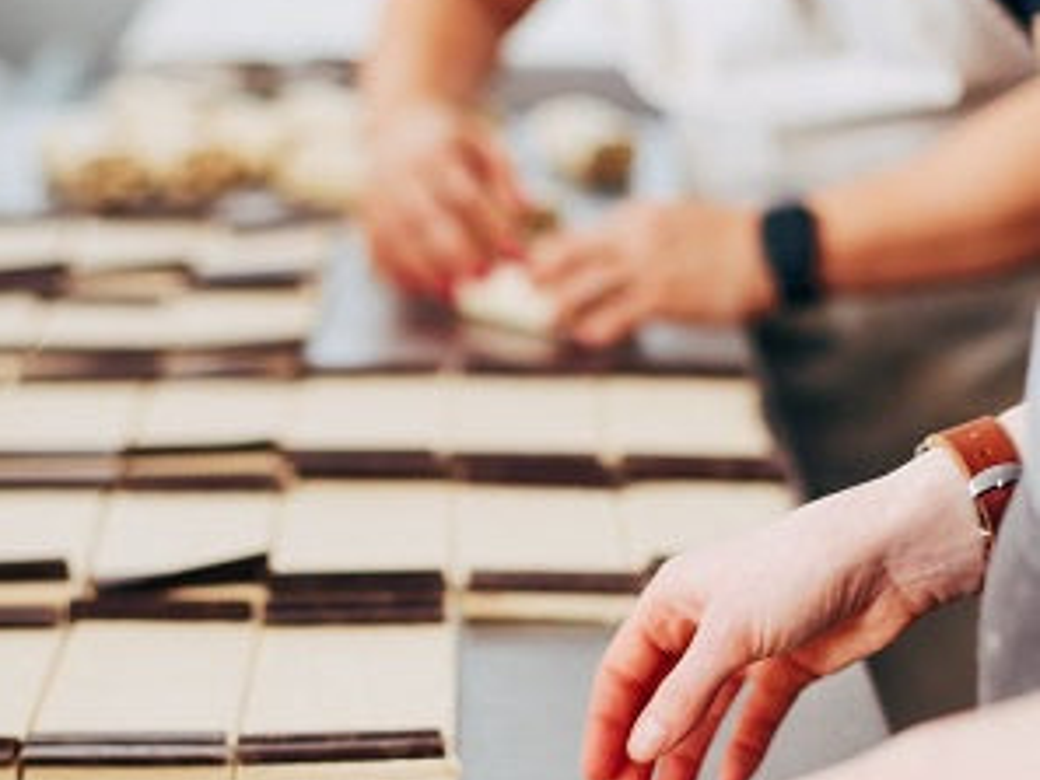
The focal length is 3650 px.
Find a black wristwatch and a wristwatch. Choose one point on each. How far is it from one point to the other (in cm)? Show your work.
Black wristwatch: at (793, 253), depth ≈ 185.1 cm
Wristwatch: at (982, 466), depth ≈ 132.0 cm
Gap across the image ≈ 12.9 cm
Depth gap = 185.1 - 132.0 = 53.1 cm
Total distance = sqrt(gap across the image^2 + depth gap^2) = sqrt(12.9^2 + 53.1^2) = 54.6 cm
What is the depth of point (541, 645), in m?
1.486
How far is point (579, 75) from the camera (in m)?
2.608
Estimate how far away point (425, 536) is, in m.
1.566
